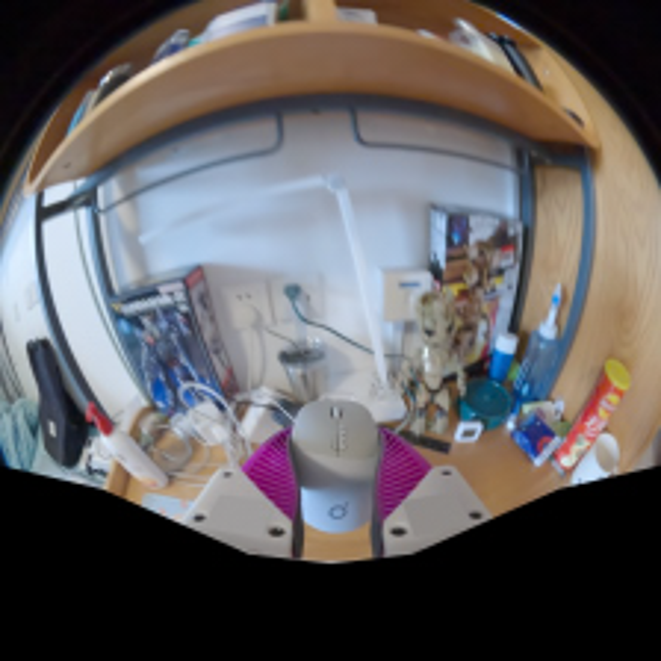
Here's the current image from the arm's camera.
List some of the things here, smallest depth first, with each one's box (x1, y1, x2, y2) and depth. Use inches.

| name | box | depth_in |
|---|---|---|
| white spray bottle | [513, 283, 561, 413] | 14.2 |
| model kit box | [109, 266, 239, 416] | 15.0 |
| model kit box | [431, 207, 522, 366] | 15.0 |
| gold robot figurine | [410, 289, 466, 434] | 16.4 |
| teal round container | [457, 378, 511, 431] | 16.6 |

